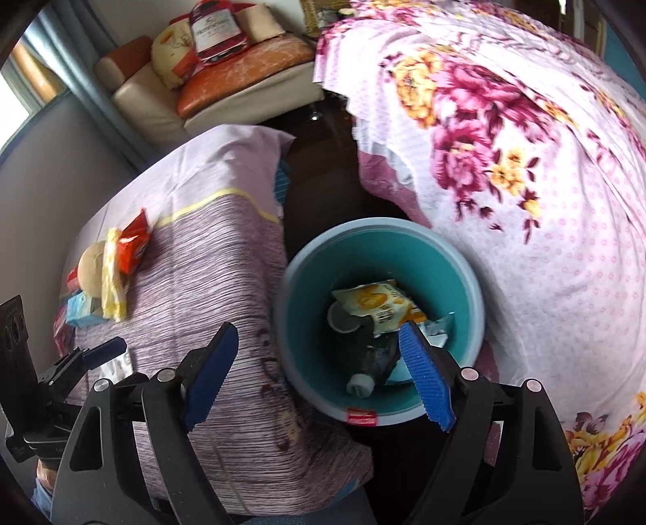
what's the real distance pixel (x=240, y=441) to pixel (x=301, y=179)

The actual distance between pixel (x=240, y=441) and pixel (x=301, y=179) is close to 40.1 inches.

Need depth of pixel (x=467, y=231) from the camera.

The depth of pixel (x=467, y=231) is 10.7 inches.

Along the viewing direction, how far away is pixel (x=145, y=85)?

Pixel (x=145, y=85) lies at roughly 26.0 inches from the camera.

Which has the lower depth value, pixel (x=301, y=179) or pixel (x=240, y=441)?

For pixel (x=301, y=179) versus pixel (x=240, y=441), closer to the camera is pixel (x=240, y=441).

